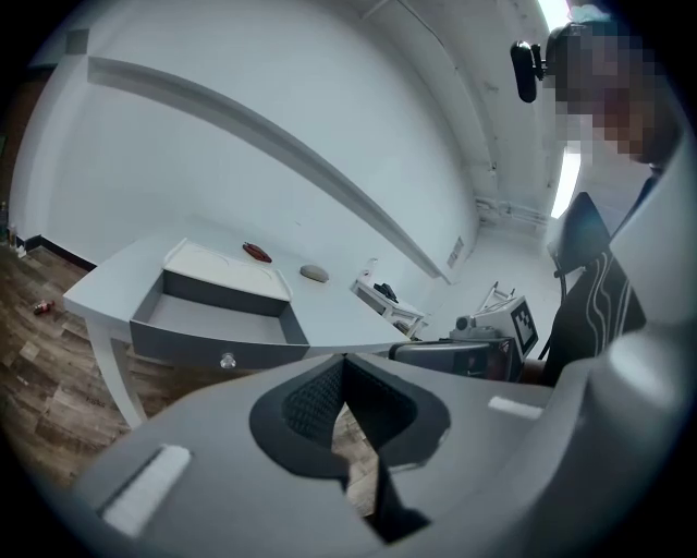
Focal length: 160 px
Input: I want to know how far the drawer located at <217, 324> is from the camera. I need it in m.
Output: 0.230 m
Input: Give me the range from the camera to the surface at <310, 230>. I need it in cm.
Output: 131.4 cm
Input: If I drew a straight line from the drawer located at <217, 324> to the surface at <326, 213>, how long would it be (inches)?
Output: 49.3 in
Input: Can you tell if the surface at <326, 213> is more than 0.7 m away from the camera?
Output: yes
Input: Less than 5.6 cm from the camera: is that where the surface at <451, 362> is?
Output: no
